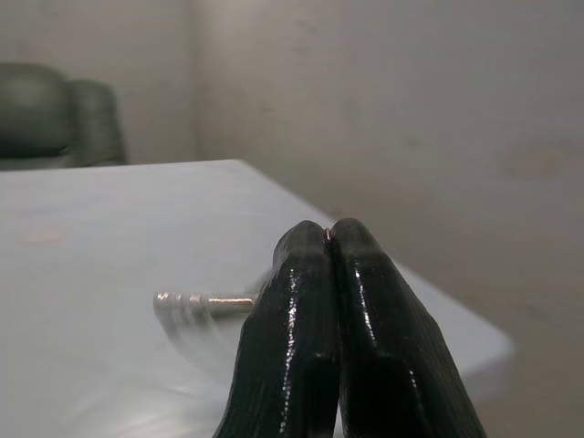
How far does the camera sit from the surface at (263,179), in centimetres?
It's 79.9 cm away.
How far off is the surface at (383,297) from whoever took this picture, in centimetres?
About 6.5 cm.
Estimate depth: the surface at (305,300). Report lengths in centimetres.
Depth: 6.4 cm.
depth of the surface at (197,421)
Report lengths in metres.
It's about 0.227 m away.
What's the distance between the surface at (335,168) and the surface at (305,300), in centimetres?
Somewhere around 76.1 cm.
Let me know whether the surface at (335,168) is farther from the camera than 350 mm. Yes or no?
Yes.
